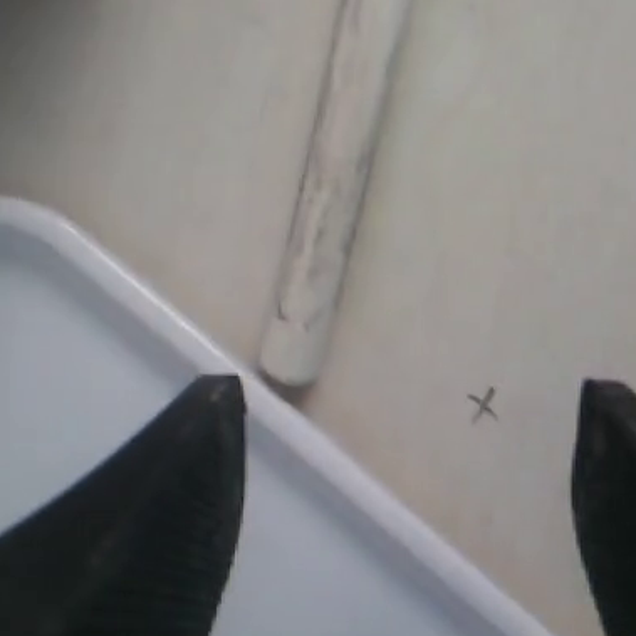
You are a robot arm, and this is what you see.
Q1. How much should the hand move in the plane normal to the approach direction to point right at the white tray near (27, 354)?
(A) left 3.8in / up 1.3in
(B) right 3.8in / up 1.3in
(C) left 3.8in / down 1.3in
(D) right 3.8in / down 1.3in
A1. C

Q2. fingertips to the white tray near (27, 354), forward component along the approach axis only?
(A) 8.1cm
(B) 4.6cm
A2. A

